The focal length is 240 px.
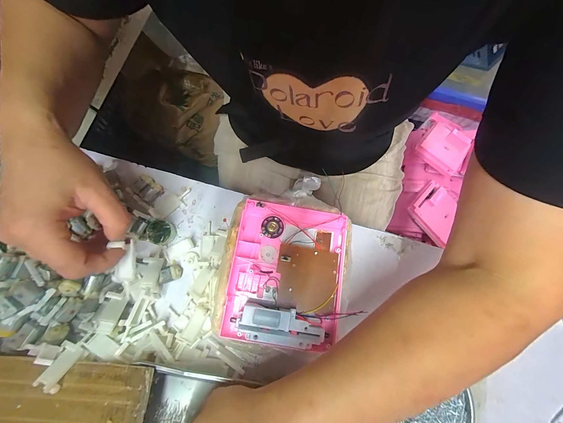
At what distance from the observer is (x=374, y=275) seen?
0.338 metres

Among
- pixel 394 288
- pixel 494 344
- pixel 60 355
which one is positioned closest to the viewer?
pixel 494 344

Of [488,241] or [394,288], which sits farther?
[394,288]

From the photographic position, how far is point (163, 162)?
93.1 centimetres

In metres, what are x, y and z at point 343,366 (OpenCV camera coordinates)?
(0.048, 0.119, 0.185)

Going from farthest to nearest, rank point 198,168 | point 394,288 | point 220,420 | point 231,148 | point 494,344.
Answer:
point 198,168, point 231,148, point 394,288, point 220,420, point 494,344

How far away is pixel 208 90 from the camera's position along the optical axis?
903mm

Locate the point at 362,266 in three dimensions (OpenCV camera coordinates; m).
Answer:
(0.113, 0.078, 0.337)

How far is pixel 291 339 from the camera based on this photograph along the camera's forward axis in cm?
26.3

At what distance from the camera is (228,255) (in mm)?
292

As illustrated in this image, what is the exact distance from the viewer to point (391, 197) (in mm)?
452

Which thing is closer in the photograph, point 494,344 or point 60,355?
point 494,344

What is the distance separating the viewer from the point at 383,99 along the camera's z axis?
0.751ft

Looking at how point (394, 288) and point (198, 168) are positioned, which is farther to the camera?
point (198, 168)

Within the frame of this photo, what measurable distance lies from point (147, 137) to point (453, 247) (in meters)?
0.954

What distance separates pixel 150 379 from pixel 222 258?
0.141 m

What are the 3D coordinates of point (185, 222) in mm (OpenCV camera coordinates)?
(-135, 15, 339)

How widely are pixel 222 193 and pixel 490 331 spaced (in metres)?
0.316

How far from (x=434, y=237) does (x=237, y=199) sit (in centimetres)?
58.2

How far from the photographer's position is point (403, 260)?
344mm

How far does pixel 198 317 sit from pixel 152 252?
10.5cm

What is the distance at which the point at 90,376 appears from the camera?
0.825 feet

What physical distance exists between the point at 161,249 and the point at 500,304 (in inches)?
13.66
